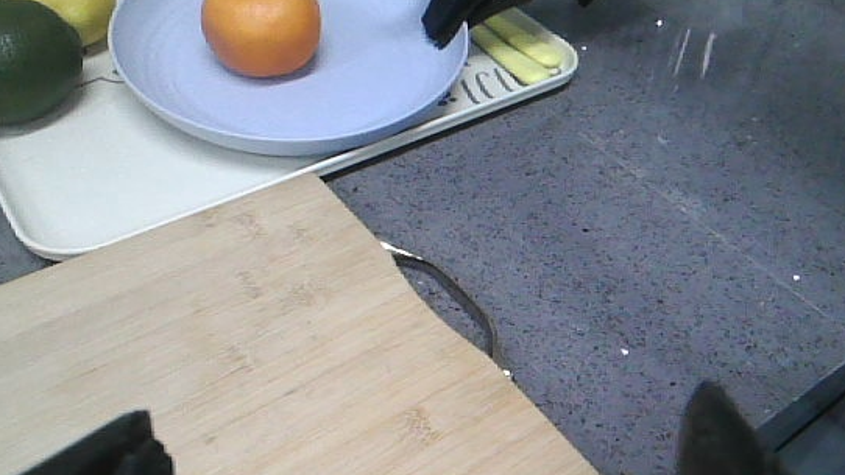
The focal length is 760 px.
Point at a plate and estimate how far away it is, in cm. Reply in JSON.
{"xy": [374, 80], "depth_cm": 52.2}
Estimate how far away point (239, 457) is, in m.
0.31
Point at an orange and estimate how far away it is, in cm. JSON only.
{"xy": [261, 14], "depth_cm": 46.4}
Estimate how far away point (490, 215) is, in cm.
44.2
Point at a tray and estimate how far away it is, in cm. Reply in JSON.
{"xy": [84, 178], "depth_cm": 43.8}
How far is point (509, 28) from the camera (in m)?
0.57
